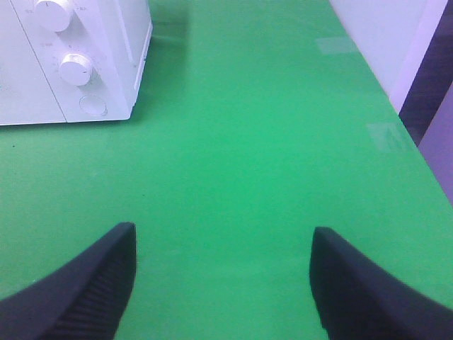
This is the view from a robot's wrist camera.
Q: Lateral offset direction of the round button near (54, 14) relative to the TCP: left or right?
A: left
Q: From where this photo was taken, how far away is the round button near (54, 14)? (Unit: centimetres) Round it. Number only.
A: 39
